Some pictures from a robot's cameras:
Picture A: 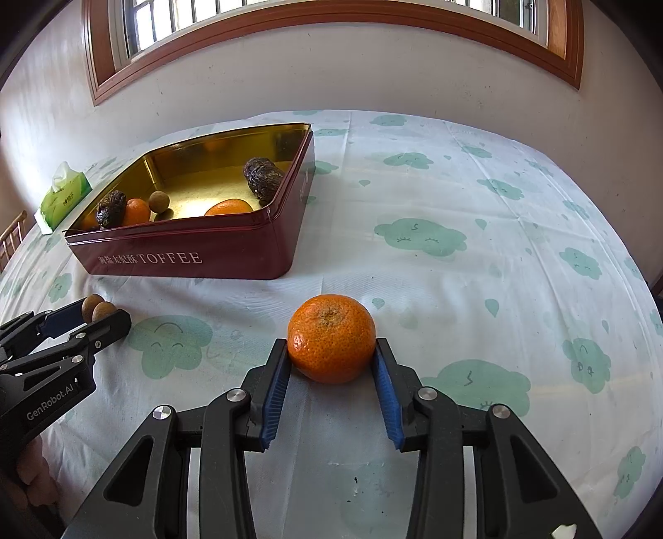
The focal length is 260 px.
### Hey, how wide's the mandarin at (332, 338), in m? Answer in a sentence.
The mandarin at (332, 338) has a width of 0.039 meters.

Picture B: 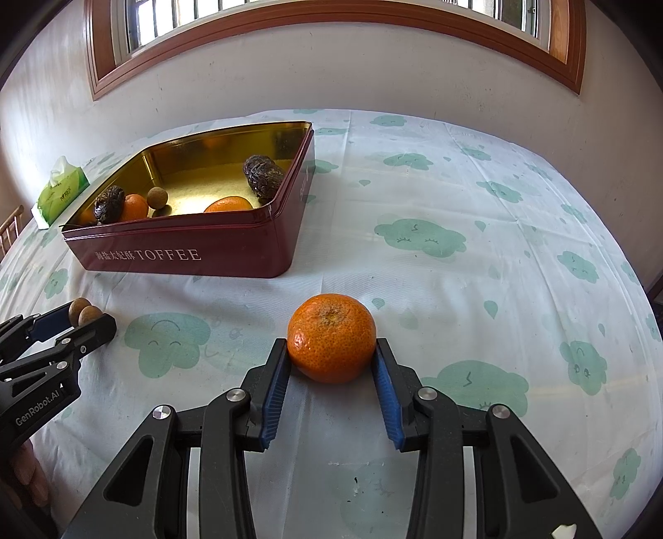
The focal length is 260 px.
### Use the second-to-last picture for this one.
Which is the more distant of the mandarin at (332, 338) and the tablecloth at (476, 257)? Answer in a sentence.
Of the mandarin at (332, 338) and the tablecloth at (476, 257), the one sitting further away is the tablecloth.

